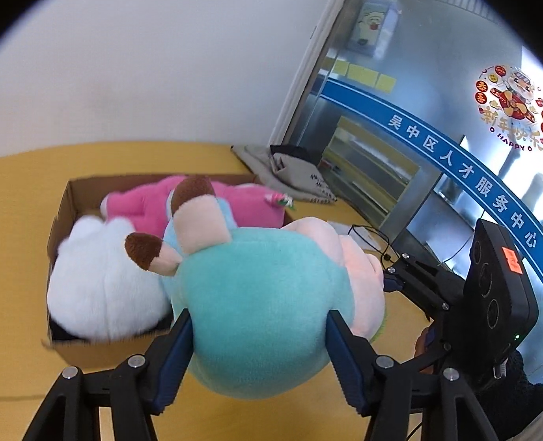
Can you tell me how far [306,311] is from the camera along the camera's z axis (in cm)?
10.4

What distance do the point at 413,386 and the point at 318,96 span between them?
115.0 cm

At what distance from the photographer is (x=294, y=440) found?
0.708 ft

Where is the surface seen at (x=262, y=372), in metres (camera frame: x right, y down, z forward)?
(-0.003, 0.069, 0.096)

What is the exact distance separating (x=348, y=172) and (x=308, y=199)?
11.36 inches

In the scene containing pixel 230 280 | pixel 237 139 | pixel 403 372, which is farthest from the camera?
pixel 237 139

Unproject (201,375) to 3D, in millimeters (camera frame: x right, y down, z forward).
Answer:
(-35, 78, 100)

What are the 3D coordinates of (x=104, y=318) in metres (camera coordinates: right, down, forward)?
(-0.160, 0.090, 0.177)

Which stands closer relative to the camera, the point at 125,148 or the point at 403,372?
the point at 403,372

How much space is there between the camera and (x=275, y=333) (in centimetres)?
9.7

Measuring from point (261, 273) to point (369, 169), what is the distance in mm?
894

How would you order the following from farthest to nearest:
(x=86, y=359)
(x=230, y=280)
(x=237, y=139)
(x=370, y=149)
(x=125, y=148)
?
(x=237, y=139)
(x=370, y=149)
(x=125, y=148)
(x=86, y=359)
(x=230, y=280)

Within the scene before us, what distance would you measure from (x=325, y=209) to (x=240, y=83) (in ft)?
1.898

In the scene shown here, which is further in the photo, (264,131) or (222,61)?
(264,131)

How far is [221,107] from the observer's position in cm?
85.6

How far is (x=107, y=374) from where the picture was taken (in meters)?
0.062

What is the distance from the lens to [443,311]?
0.511 feet

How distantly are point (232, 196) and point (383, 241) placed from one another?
1.959 feet

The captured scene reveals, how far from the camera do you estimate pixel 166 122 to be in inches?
30.32

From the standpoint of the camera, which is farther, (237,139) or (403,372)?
(237,139)

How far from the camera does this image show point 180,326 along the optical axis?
94mm

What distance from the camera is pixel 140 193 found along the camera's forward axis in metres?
0.386

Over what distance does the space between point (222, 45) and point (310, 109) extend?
0.507 m
